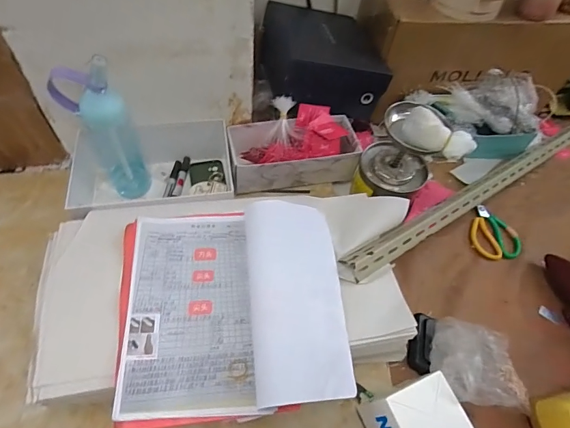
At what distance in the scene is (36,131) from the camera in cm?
84.4

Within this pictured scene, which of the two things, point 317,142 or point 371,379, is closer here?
point 371,379

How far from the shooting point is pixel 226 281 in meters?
0.59

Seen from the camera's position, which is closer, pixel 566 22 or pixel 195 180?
pixel 195 180

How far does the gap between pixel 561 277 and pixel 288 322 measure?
60.1 cm

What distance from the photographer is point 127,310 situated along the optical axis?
55.4 centimetres

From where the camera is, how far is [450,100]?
3.240 feet

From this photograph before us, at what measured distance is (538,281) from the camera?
82.1cm

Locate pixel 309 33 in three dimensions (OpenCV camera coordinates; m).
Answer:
(0.055, -0.416, 0.877)

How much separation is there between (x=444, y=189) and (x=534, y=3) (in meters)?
0.46

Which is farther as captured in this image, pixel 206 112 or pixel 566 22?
pixel 566 22

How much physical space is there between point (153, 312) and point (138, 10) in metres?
0.48

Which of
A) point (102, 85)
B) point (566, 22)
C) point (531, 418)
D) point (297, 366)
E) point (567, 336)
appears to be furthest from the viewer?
point (566, 22)

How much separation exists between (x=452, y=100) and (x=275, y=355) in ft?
2.62

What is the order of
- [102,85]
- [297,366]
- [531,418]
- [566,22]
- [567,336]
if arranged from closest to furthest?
[297,366] → [102,85] → [531,418] → [567,336] → [566,22]

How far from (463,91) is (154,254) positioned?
2.728 feet

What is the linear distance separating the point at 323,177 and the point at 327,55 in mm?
269

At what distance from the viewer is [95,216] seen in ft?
2.12

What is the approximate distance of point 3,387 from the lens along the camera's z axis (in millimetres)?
579

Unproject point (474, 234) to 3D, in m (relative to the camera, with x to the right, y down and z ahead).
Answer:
(0.424, 0.045, 0.876)

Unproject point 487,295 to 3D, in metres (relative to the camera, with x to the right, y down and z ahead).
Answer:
(0.413, 0.167, 0.801)

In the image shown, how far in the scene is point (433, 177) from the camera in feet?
3.20

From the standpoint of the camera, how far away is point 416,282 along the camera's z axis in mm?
781
